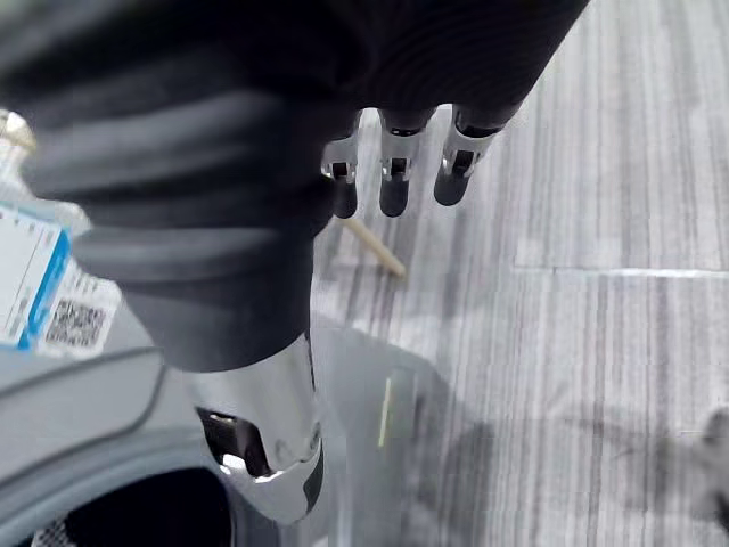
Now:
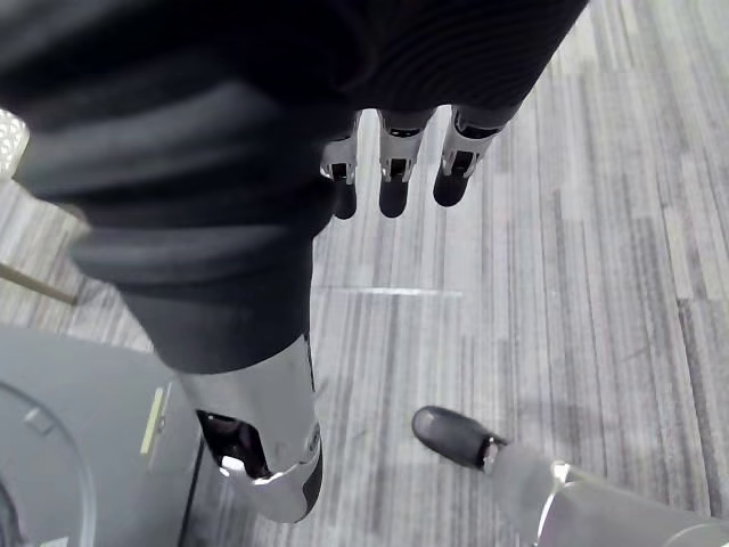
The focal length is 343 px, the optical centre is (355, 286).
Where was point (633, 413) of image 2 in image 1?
out of view
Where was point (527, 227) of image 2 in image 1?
out of view
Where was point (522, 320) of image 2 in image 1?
out of view
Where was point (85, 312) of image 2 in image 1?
hidden
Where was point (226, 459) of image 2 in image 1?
on the gripper
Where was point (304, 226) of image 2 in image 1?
on the gripper
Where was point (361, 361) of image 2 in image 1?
[616, 361]
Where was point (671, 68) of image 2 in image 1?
out of view
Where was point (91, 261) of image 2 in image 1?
on the gripper
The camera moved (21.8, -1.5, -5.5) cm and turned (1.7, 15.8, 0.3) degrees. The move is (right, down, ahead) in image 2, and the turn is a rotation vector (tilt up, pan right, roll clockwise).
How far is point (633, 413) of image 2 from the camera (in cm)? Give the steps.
Same point in image 1: out of view, so can't triangulate
Estimated depth ≈ 52.1 cm
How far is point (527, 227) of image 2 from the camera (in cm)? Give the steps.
Same point in image 1: out of view, so can't triangulate
Estimated depth ≈ 65.6 cm
